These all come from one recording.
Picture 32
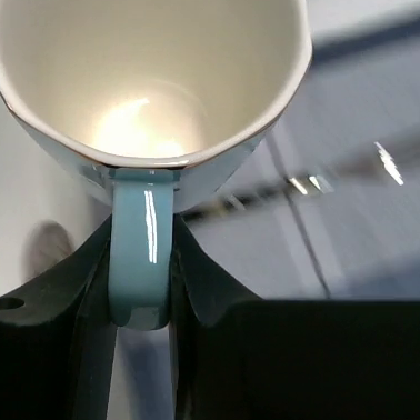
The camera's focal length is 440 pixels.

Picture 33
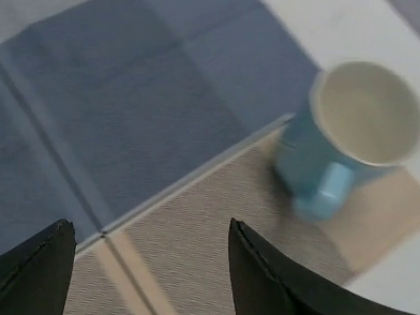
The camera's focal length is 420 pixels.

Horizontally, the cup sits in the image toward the right.
